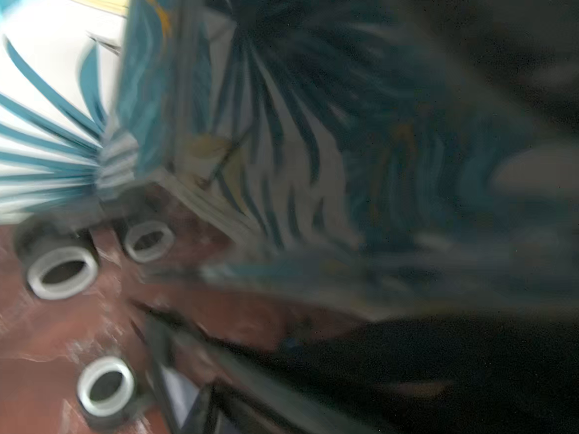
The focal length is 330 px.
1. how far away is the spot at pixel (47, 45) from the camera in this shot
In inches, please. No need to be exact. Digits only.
13
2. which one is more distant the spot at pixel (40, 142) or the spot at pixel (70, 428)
spot at pixel (40, 142)
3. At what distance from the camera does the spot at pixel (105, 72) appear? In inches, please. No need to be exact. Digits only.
15
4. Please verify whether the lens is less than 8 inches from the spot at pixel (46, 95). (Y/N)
N
